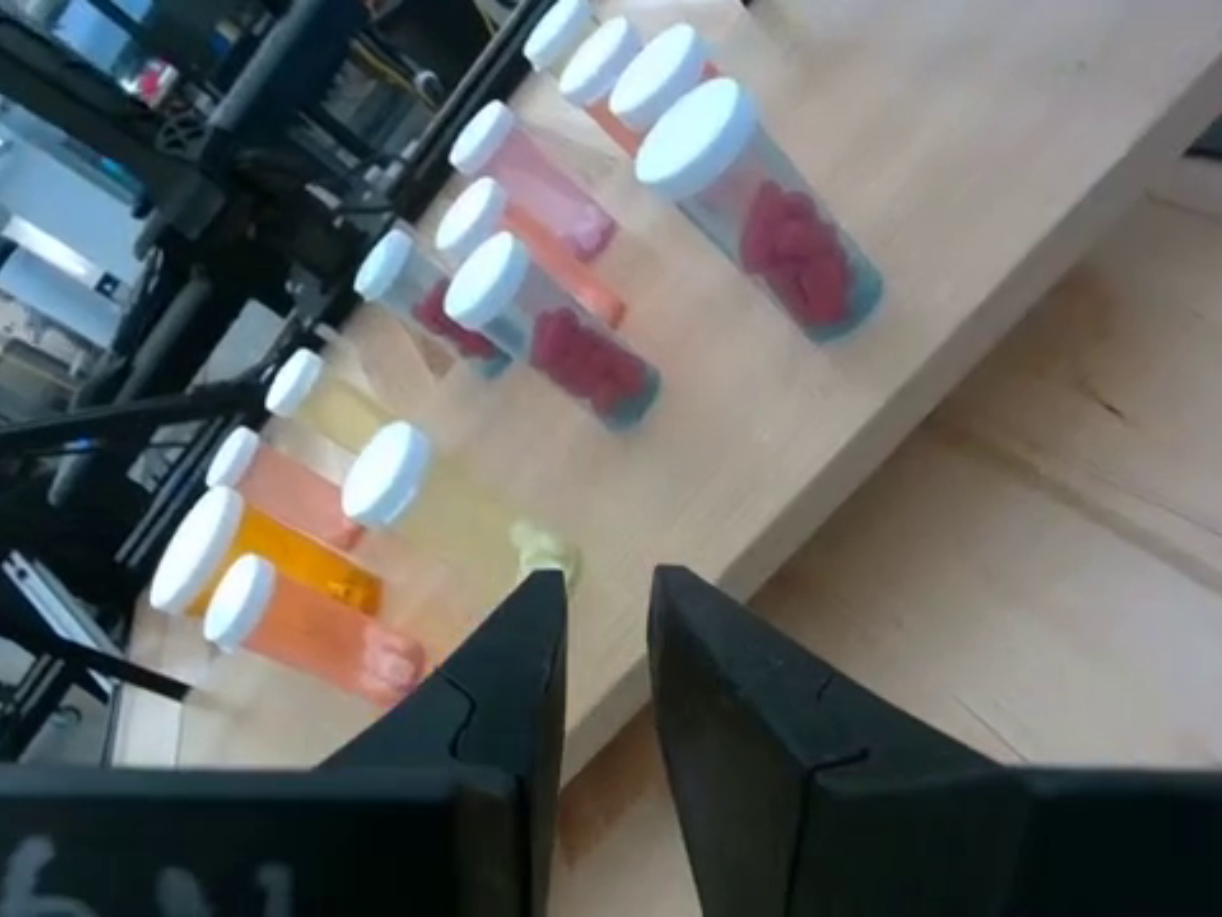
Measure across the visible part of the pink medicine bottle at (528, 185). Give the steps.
True size ≈ 6.5 cm
Opposite edges: (468, 125), (596, 253)
Size in pixels = √((596 - 468)² + (253 - 125)²) = 181 px
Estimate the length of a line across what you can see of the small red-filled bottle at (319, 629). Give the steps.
True size ≈ 2.4 cm
Opposite edges: (299, 669), (335, 601)
Size in pixels = √((335 - 299)² + (669 - 601)²) = 77 px
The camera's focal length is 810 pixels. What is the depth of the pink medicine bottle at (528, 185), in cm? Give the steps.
Distance = focal length × true size / size in pixels = 810 × 6.5 / 181 = 29.1 cm
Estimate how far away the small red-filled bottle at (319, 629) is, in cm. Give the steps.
Distance = focal length × true size / size in pixels = 810 × 2.4 / 77 = 25.2 cm
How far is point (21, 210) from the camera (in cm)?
376.5
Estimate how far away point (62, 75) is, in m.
0.565
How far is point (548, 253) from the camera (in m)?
0.287
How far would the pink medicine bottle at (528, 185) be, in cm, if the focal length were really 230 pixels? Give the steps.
Distance = focal length × true size / size in pixels = 230 × 6.5 / 181 = 8.3 cm
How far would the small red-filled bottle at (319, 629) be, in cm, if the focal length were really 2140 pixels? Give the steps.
Distance = focal length × true size / size in pixels = 2140 × 2.4 / 77 = 66.7 cm
